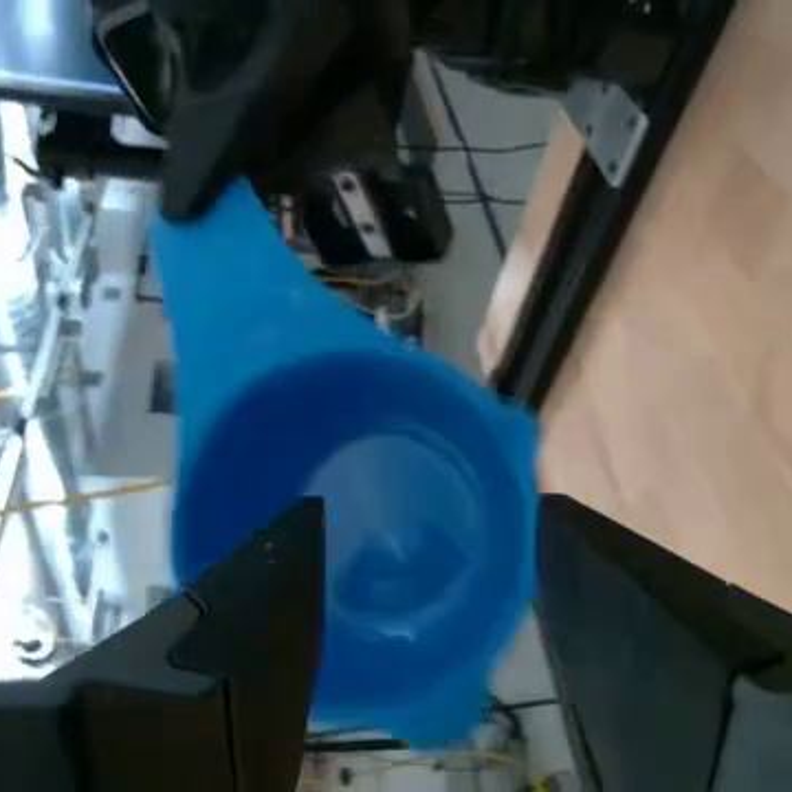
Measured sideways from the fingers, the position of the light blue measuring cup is 22 millimeters to the left.
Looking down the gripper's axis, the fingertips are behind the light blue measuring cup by 55 millimeters.
